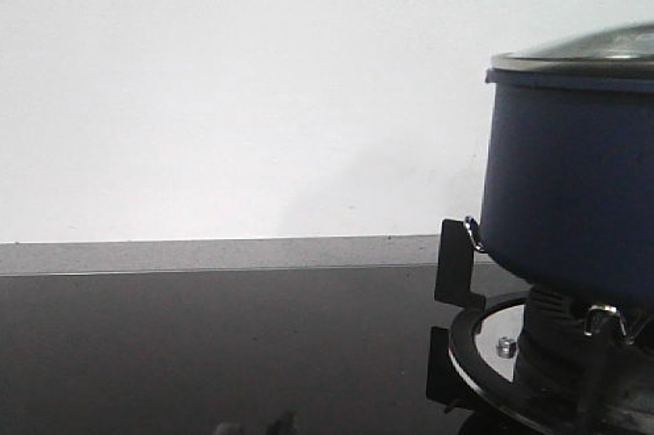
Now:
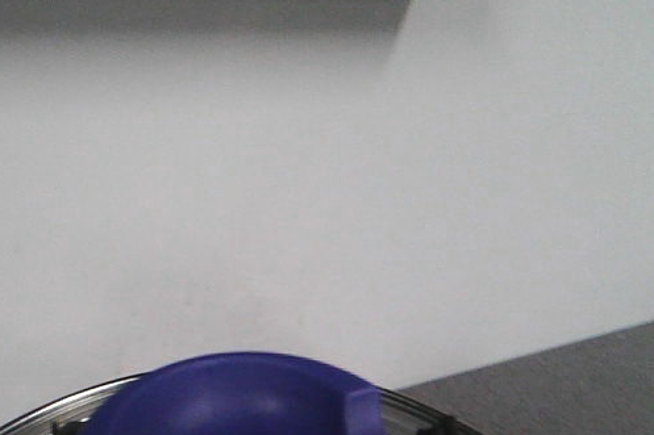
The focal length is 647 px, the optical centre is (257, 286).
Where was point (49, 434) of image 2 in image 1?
on the gripper
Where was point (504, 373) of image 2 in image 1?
out of view
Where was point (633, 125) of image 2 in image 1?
out of view
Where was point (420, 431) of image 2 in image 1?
on the gripper
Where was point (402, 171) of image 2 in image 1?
out of view
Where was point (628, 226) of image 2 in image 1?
out of view
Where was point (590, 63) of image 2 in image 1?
out of view
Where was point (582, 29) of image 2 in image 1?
out of view
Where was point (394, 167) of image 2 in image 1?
out of view
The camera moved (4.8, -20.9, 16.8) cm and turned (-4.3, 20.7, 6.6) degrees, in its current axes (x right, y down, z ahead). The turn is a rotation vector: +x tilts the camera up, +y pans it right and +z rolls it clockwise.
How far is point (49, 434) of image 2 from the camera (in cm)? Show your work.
In image 1: it moves with the camera, so can't triangulate
Estimated depth ≈ 17.0 cm
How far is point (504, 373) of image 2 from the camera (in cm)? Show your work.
In image 1: out of view, so can't triangulate
Estimated depth ≈ 51.6 cm
